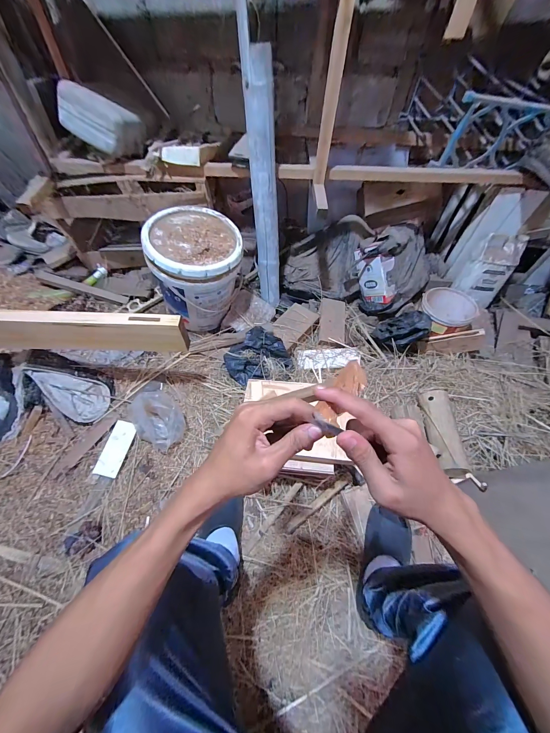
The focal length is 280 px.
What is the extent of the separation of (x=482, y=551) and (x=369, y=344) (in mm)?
871

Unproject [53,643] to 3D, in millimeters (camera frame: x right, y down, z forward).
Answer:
(-170, 213, 213)

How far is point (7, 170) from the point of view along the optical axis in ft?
3.968

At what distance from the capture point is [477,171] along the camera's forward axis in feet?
2.921

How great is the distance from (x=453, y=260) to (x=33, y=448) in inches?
61.72

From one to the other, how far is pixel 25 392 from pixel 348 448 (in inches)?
38.52

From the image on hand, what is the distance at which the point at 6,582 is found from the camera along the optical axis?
2.079 feet

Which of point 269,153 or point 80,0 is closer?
point 269,153

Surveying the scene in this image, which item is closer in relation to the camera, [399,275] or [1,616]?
[1,616]

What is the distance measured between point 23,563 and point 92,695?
66.9 centimetres

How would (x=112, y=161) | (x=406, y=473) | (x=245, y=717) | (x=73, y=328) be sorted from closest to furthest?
(x=406, y=473)
(x=245, y=717)
(x=112, y=161)
(x=73, y=328)

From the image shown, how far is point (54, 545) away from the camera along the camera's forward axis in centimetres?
67.2

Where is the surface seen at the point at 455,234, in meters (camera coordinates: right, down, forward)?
(0.714, -0.522, 1.094)

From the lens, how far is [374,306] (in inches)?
42.75

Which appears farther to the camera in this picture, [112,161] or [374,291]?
[374,291]

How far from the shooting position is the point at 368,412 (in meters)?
0.226

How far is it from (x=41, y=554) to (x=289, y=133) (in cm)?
162.4

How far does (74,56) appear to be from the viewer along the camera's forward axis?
95.8 cm

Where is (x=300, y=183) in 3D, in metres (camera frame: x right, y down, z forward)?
(0.118, -0.829, 1.254)

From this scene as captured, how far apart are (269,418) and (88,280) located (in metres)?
1.196

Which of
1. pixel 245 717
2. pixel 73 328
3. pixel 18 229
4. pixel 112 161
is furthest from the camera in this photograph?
pixel 18 229

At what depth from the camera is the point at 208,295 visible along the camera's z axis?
0.892 metres

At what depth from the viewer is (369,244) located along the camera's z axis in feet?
3.435
